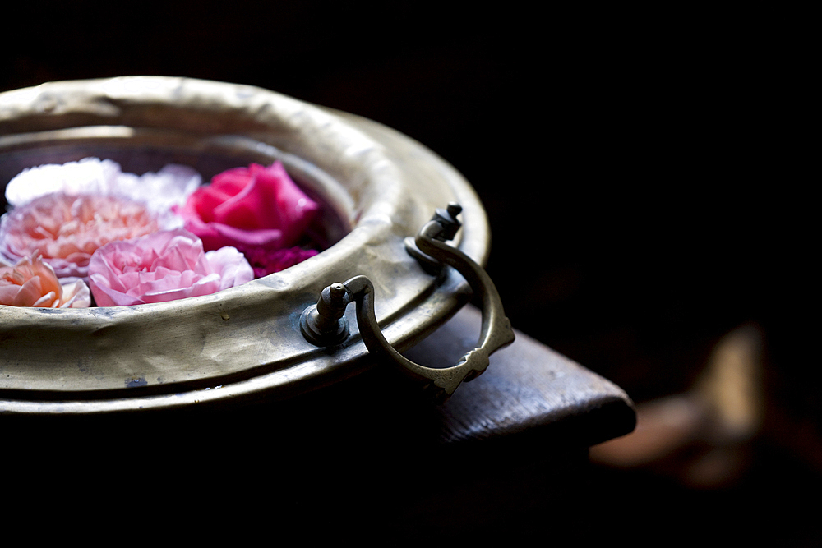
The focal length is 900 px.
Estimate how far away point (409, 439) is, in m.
0.489
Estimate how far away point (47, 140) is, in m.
0.567
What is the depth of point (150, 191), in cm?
54.8
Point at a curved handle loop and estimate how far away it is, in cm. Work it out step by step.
Pixel: (373, 338)
Endpoints: (302, 315), (510, 321)
Span in the image = √((510 − 302)² + (321 − 315)²) = 208 px
Real span ≈ 9.5 cm
Distance from the camera = focal length × real span / span in the image = 900 × 9.5 / 208 = 41.1 cm
